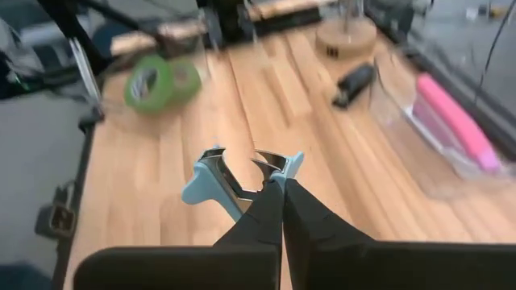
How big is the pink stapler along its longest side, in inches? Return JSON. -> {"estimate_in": 6.1}
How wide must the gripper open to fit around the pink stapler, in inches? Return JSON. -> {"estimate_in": 2.7}
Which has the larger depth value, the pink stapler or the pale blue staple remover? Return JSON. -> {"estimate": "pink stapler"}
